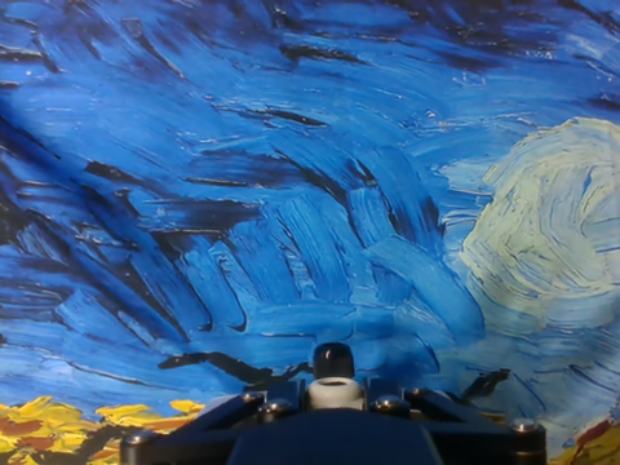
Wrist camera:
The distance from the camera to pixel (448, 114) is 42 centimetres.
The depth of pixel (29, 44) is 42 centimetres.
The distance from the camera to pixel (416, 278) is 41 centimetres.
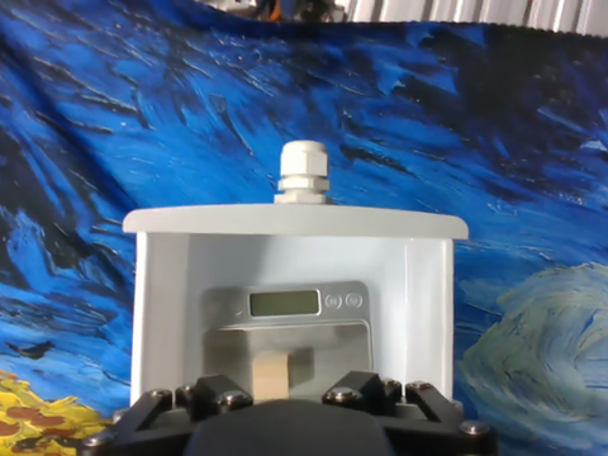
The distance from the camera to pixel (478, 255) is 47 centimetres.
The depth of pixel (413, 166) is 47 centimetres.
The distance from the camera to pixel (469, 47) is 47 centimetres.
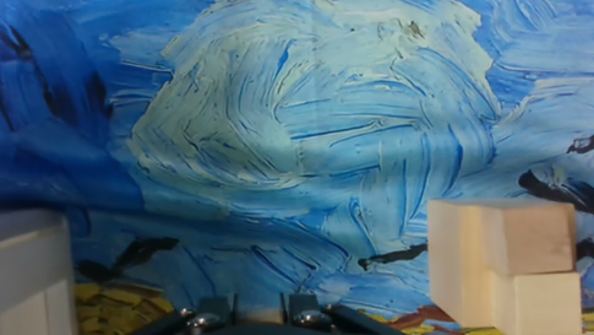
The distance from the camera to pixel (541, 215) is 26 centimetres.
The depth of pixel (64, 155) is 33 centimetres.
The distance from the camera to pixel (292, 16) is 34 centimetres.
